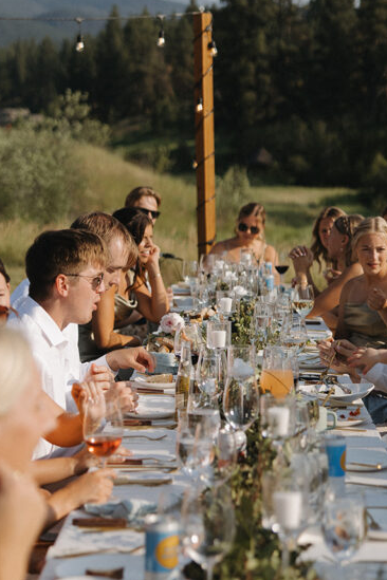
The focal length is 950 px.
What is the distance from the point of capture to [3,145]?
2134cm

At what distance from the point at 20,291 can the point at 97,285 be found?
2.17 feet

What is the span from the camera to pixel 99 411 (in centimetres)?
258

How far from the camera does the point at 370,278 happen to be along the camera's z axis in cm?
555

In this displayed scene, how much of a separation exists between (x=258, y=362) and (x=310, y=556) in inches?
65.2

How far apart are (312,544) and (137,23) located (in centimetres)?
4042

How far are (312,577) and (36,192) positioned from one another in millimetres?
20278

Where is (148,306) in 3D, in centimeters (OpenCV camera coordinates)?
(-29, 11, 621)

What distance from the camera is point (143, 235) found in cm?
609

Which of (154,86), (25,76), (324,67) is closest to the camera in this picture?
(324,67)

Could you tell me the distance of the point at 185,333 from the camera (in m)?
3.92

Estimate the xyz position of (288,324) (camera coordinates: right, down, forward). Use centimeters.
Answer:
(45, 17, 450)

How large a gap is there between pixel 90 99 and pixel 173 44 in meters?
4.19

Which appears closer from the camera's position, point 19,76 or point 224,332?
point 224,332

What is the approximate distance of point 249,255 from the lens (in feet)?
24.5

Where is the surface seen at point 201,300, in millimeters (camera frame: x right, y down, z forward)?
(48, 64, 5746)

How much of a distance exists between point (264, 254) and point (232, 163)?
75.9 ft

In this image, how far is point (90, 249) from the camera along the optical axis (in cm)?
342

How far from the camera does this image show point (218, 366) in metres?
3.03

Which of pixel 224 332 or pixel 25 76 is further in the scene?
pixel 25 76

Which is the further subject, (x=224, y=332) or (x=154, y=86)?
(x=154, y=86)

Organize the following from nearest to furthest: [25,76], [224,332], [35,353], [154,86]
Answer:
1. [35,353]
2. [224,332]
3. [154,86]
4. [25,76]

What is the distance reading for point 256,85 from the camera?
32.1 meters
